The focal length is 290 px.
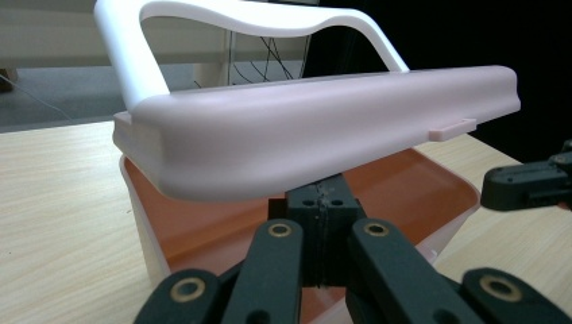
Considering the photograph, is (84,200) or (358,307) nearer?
(358,307)

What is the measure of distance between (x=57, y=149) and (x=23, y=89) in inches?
73.70

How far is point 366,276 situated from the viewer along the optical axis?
0.209 feet

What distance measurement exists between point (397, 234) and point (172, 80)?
89.63 inches

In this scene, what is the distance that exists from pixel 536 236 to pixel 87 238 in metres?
0.537

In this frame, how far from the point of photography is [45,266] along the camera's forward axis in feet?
0.808

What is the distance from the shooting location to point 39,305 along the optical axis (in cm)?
22.2

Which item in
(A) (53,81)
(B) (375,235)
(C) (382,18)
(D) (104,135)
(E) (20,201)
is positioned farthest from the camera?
(A) (53,81)

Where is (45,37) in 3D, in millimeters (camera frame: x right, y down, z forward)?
(-994, -518, 1200)

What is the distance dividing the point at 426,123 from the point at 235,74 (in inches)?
69.55

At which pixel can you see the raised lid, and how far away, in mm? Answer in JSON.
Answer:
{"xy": [324, 135], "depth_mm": 91}

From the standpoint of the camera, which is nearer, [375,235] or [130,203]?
[375,235]

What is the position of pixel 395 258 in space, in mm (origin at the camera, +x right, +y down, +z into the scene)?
(23, 20, 61)

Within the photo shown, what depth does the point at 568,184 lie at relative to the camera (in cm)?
17.6

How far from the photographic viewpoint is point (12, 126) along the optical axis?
1.413 meters

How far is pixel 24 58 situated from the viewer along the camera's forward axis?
3.974ft

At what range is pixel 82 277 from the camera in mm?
245

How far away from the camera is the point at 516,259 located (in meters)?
0.349
